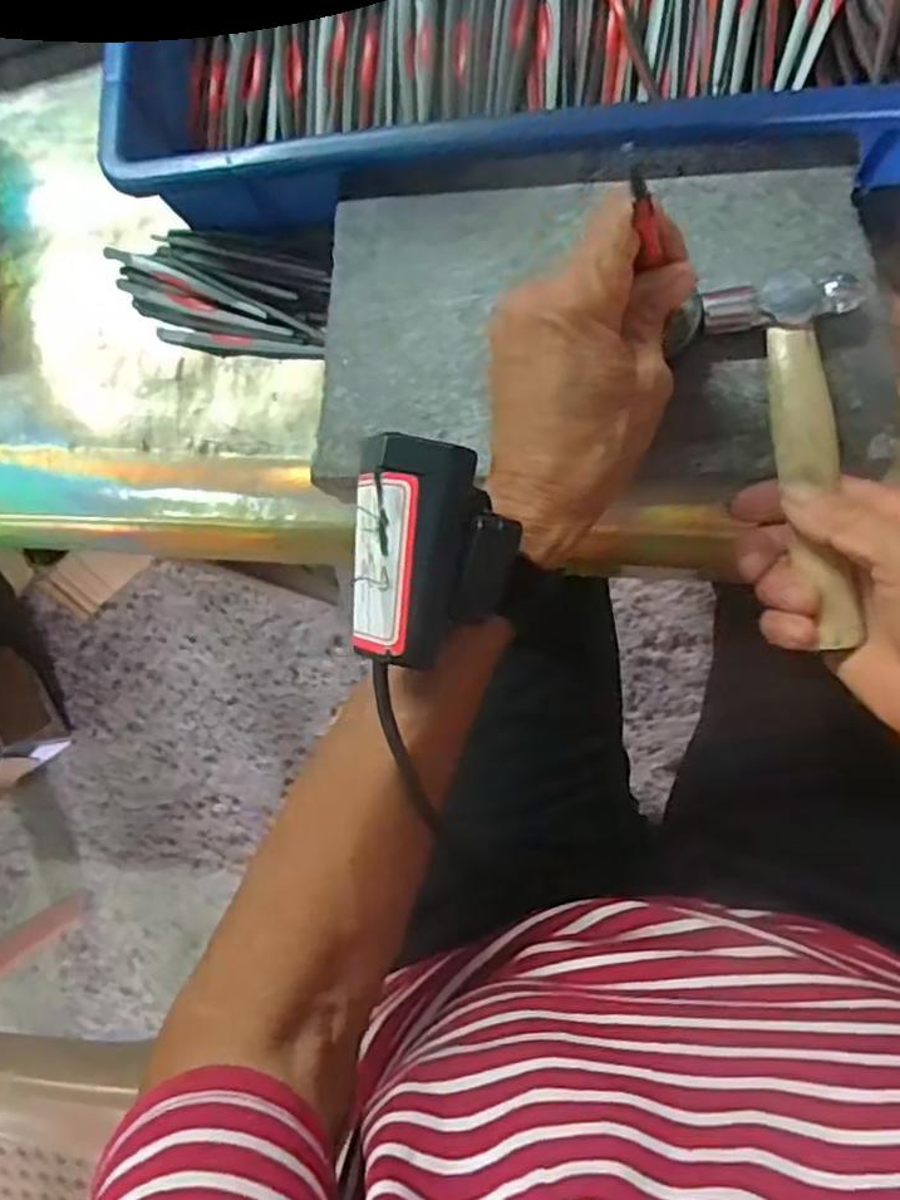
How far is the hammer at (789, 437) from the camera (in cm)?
30.0
